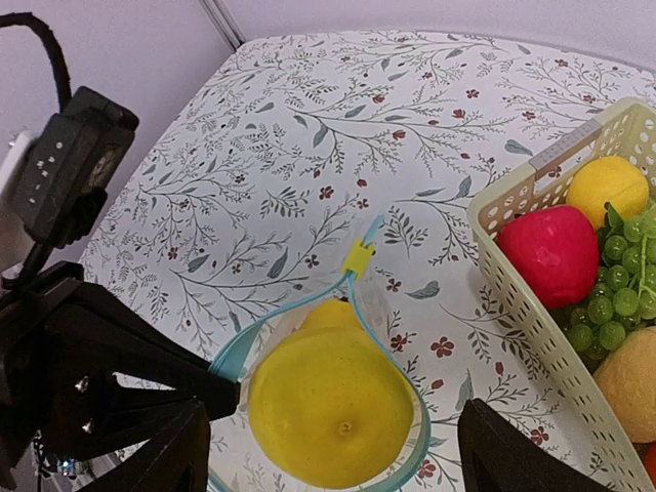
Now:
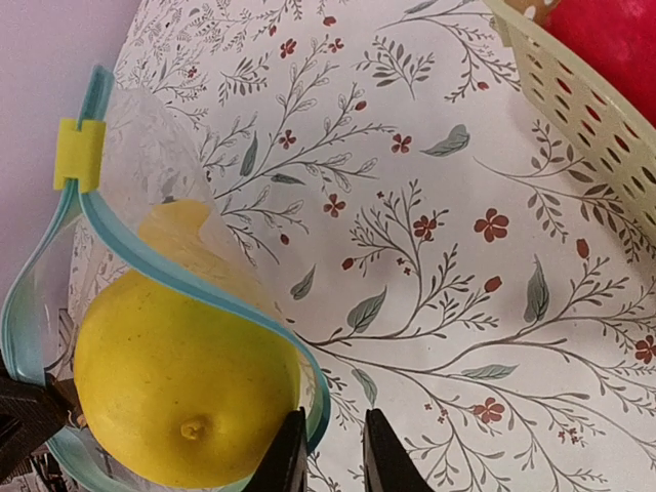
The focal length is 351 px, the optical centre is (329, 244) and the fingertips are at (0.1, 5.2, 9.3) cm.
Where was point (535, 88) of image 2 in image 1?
[486, 267]
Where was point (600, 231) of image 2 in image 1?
[512, 358]
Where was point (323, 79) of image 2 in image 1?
[348, 226]
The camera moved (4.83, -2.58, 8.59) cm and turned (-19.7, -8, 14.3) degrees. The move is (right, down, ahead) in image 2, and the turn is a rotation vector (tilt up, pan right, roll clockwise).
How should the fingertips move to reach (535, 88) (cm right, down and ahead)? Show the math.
Match in image 1: (486, 267)
Lens distortion: too large to triangulate
Depth by eye ≈ 12.7 cm
Right of the camera ≈ 9.2 cm
Down from the camera ≈ -6.9 cm
From the fingertips = (right, down, depth) - fingertips = (9.2, -6.9, 12.7) - (0.1, 5.2, 9.3) = (9.1, -12.1, 3.4) cm
Between the fingers? no
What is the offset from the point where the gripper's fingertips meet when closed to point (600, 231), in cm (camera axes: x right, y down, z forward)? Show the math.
Match in image 1: (512, 358)
Lens distortion: too large to triangulate
Depth by eye ≈ 13.2 cm
Right of the camera ≈ 12.8 cm
Down from the camera ≈ -0.6 cm
From the fingertips = (right, down, depth) - fingertips = (12.8, -0.6, 13.2) - (0.1, 5.2, 9.3) = (12.7, -5.8, 3.9) cm
Between the fingers? no
